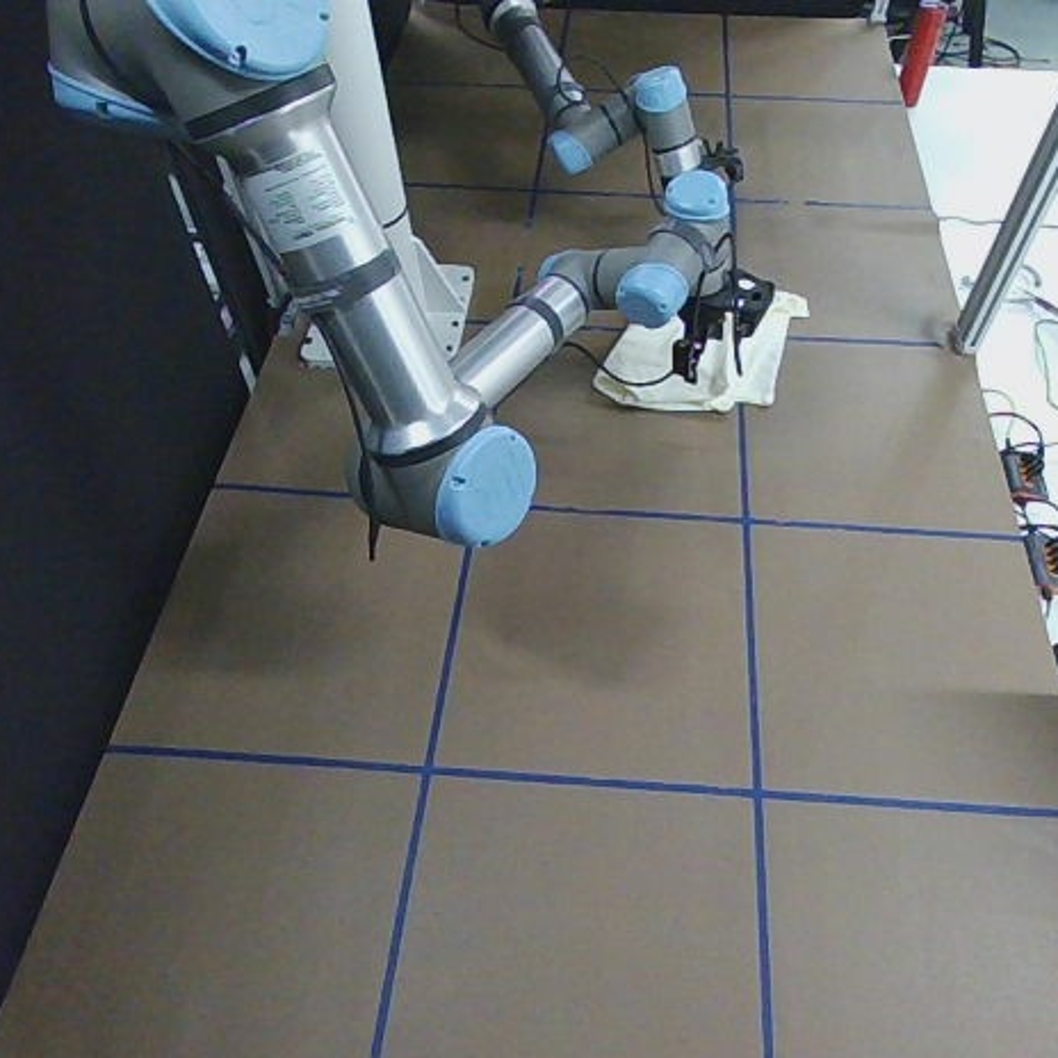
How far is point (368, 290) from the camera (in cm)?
67.6
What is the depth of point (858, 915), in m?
0.928
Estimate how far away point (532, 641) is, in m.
1.120
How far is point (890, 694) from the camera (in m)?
1.082
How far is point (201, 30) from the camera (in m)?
0.532
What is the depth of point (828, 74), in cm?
198.2
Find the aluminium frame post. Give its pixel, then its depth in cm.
(1040, 172), 116.4 cm
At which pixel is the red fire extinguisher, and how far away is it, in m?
(926, 35), 1.964 m
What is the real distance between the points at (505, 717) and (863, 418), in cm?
74.8
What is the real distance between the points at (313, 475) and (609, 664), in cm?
54.7
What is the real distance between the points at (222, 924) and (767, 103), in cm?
189.4
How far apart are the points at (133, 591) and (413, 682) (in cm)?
42.5
